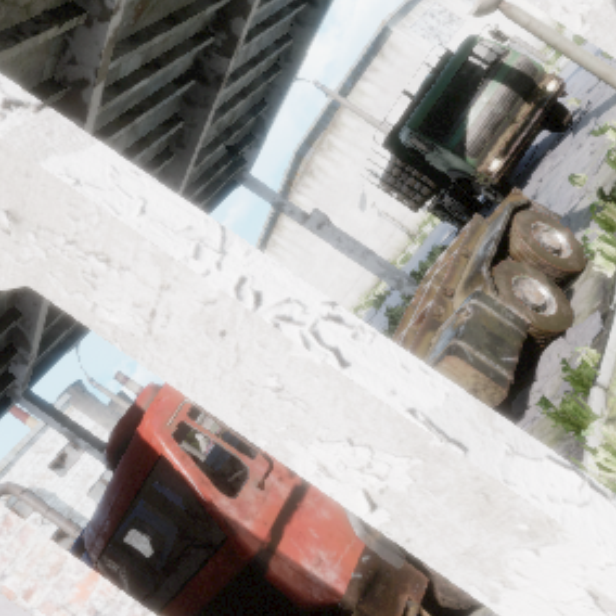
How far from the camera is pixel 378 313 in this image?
34592 mm

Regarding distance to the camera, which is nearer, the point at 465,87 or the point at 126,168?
the point at 126,168

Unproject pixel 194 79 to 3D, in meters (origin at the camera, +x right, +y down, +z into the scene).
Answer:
(-2.77, -5.21, 16.74)

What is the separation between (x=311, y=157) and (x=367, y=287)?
30.4 feet

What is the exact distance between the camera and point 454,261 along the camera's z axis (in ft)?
36.0

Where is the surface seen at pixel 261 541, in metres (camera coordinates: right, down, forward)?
(-0.39, 1.93, 5.51)

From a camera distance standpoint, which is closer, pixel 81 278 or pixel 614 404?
pixel 81 278

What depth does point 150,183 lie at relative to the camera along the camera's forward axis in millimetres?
2633

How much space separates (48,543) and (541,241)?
9.57m

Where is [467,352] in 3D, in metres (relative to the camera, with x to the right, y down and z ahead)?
(1.73, 0.56, 8.15)

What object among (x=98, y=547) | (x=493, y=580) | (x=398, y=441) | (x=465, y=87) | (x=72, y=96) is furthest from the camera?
(x=465, y=87)

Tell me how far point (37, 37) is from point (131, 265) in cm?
804

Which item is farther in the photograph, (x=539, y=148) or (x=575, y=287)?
(x=539, y=148)

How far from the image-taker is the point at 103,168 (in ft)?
8.42

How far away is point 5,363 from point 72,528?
64.3 ft

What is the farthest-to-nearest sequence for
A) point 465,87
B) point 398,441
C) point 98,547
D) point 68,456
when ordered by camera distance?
point 68,456, point 465,87, point 98,547, point 398,441

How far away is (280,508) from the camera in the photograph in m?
5.81

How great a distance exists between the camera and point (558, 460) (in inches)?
104

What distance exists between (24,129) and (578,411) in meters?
6.08

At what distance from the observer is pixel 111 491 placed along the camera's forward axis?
6.54 metres

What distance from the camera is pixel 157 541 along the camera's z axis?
10.6 metres

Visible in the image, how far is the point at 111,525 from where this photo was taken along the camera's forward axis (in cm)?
672

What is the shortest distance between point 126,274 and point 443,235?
29.8 meters
